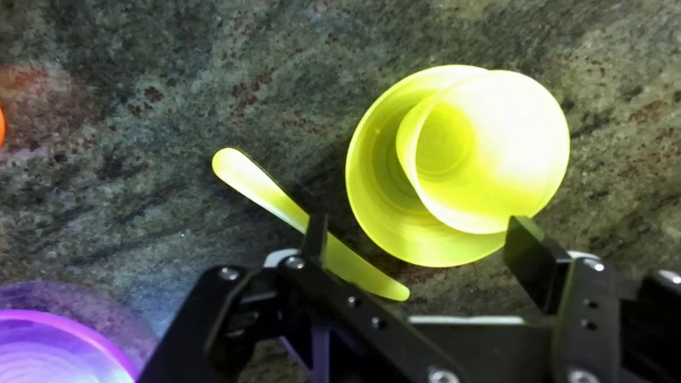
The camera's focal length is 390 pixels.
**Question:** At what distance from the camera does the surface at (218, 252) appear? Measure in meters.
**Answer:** 0.281

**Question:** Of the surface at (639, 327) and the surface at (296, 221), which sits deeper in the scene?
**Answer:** surface at (296, 221)

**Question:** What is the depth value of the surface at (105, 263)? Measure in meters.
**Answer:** 0.278

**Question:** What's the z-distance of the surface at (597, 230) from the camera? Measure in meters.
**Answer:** 0.294

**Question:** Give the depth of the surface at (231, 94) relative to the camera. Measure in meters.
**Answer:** 0.252

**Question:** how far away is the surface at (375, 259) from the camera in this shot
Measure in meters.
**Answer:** 0.289

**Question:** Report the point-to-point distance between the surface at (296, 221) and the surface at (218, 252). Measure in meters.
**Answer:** 0.062

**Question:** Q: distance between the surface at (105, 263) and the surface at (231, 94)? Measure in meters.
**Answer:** 0.151

